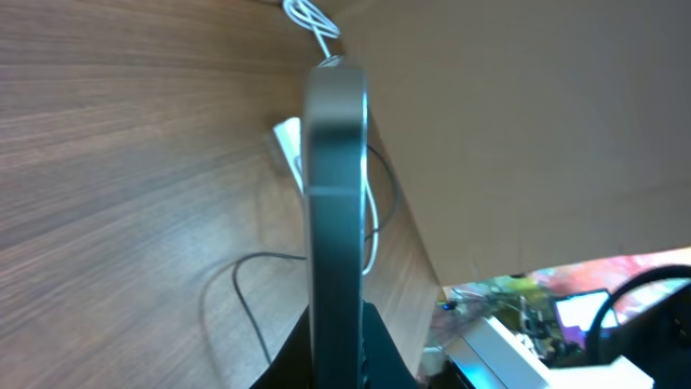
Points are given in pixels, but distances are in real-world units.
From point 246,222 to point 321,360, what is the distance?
39.8cm

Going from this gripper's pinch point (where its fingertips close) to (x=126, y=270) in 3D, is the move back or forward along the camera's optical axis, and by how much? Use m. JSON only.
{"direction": "forward", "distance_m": 0.214}

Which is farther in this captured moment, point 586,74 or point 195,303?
point 586,74

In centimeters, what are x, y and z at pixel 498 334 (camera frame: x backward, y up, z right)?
(-14.3, -5.7, 6.2)

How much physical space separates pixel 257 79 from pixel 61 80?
0.901 ft

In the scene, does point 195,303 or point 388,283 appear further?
point 388,283

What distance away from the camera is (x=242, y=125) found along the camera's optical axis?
486mm

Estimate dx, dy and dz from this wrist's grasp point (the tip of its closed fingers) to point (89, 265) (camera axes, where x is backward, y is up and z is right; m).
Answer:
(-0.191, -0.024, -0.211)

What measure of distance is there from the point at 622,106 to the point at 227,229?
0.799m

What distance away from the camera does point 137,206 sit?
334 mm

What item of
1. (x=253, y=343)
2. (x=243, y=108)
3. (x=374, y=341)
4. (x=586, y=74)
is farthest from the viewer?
(x=586, y=74)

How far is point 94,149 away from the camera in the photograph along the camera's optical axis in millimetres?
314

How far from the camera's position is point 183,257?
1.176 ft

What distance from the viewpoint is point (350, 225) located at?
0.059 meters

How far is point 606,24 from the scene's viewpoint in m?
0.678

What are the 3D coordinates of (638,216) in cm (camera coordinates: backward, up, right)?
(-76.9, -4.6, 65.0)

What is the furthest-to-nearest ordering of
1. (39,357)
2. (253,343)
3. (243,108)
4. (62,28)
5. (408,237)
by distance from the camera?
(408,237) > (243,108) > (253,343) > (62,28) > (39,357)

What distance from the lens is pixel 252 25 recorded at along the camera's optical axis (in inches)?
22.37

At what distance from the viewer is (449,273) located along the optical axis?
0.983 metres

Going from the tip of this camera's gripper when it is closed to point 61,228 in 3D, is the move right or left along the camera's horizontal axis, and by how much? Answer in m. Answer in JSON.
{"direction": "left", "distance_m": 0.227}

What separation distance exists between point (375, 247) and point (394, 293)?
0.113 m

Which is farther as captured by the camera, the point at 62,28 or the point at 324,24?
the point at 324,24

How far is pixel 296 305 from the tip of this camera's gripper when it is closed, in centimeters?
40.6

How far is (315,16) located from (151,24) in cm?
42.4

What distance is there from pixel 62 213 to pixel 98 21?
0.672ft

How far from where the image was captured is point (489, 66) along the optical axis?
0.770 m

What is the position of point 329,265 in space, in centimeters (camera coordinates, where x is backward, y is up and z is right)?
(-6.1, -1.2, -0.3)
